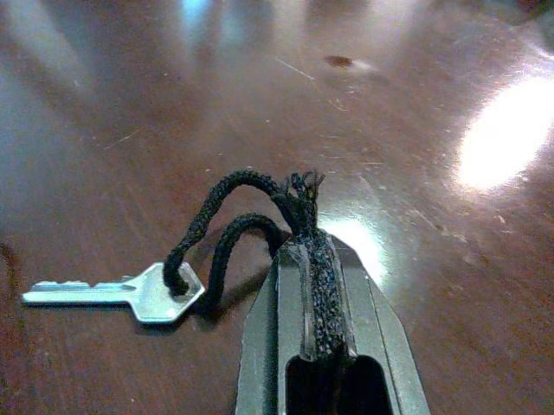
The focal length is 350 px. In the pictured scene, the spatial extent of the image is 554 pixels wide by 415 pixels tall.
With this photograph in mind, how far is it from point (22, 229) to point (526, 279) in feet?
0.580

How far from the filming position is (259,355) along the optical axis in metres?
0.065

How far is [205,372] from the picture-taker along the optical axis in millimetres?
95

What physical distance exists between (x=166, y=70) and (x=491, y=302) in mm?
193

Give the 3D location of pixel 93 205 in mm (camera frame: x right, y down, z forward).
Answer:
(-70, 1, 131)

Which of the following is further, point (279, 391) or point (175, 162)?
point (175, 162)

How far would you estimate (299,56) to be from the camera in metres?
0.223

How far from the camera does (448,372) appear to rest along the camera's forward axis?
9.7cm

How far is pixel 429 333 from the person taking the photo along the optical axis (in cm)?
10.4

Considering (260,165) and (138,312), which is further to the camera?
(260,165)

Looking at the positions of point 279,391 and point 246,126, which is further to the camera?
point 246,126

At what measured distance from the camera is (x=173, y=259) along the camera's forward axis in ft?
0.351

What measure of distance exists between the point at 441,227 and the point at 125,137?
0.140 metres

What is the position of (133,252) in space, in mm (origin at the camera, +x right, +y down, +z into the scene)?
(-49, 17, 118)

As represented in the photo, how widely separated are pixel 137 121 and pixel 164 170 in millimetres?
39

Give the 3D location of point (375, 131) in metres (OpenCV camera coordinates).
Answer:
(0.049, -0.036, 0.176)

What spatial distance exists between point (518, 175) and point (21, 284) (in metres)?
0.199

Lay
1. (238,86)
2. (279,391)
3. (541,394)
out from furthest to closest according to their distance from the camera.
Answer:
(238,86) → (541,394) → (279,391)

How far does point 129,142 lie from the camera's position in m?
0.156

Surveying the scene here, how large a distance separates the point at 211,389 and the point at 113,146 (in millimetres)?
111

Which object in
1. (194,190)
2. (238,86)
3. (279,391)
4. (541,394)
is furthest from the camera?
(238,86)

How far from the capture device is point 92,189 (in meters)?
0.136

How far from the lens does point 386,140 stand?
0.171 metres
